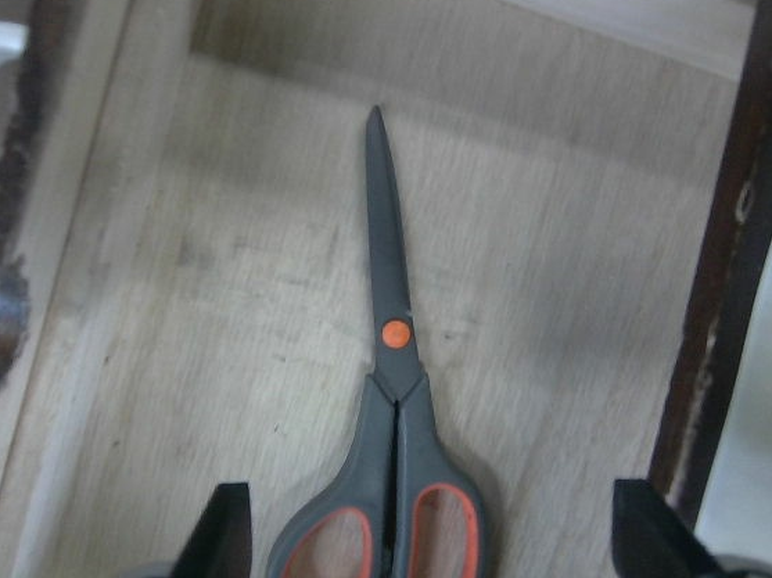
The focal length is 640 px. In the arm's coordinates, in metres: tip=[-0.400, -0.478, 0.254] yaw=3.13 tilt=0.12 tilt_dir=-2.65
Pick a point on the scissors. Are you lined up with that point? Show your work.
Scissors: pixel (397, 465)
Spot straight below the gripper: (383, 402)
Error right in the picture ≈ 0.005 m
Error up in the picture ≈ -0.027 m
Picture right, in the arm's axes = (cos(yaw), sin(yaw)) = (cos(3.13), sin(3.13)) = (-1.000, 0.012)
Picture up, in the arm's axes = (-sin(yaw), cos(yaw)) = (-0.012, -1.000)
Move = error right × picture right + error up × picture up = 0.005 × (-1.000, 0.012) + (-0.027) × (-0.012, -1.000) = (-0.005, 0.027) m
New position = tip + move = (-0.400, -0.478) + (-0.005, 0.027) = (-0.405, -0.451) m
Length of the move = √((-0.005)² + 0.027²) = 0.027 m
Lined up (within 0.02 m)? 0.027 ≥ 0.02, so no
